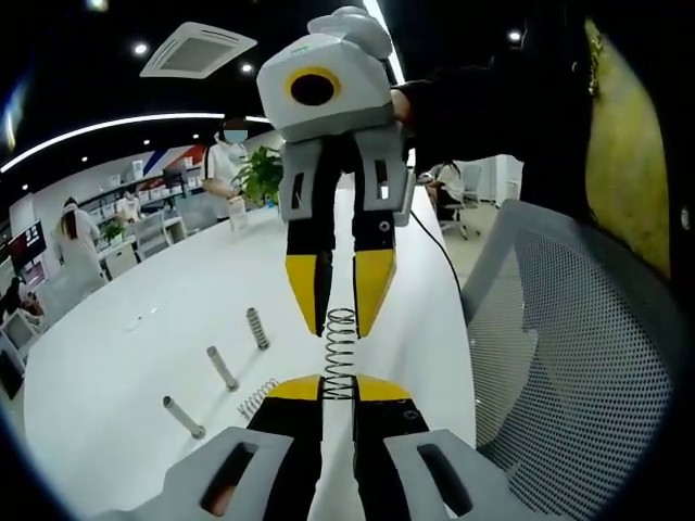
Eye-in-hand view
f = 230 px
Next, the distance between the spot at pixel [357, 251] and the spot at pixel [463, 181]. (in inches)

114.1in

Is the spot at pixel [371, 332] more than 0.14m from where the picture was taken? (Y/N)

Y

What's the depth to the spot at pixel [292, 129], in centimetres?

12.6cm

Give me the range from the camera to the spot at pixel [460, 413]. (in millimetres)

158mm

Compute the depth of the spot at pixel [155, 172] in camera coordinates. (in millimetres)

3645mm

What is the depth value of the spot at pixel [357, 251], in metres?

0.121m

